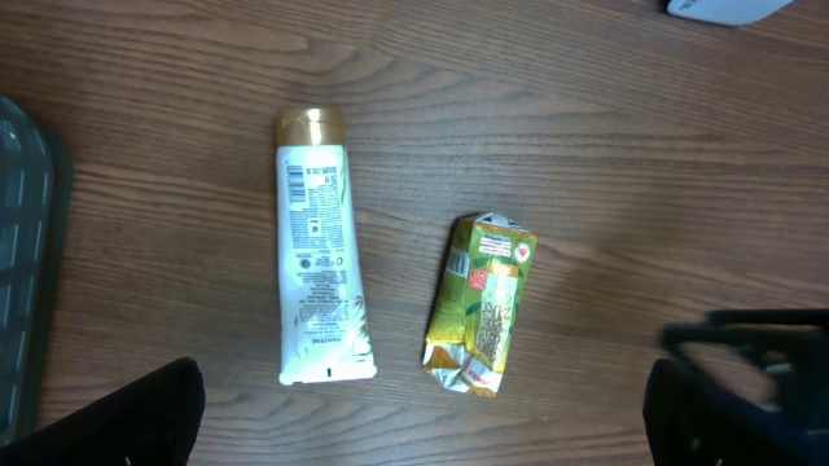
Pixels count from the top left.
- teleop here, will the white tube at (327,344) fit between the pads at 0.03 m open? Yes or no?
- no
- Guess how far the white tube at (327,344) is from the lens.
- Somewhere near 32.4 cm.
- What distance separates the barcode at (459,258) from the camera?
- It's roughly 32.5 cm from the lens.
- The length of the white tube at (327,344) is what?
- I'd say 20.8 cm.
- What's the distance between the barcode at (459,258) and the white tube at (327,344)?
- Estimated: 12.2 cm.
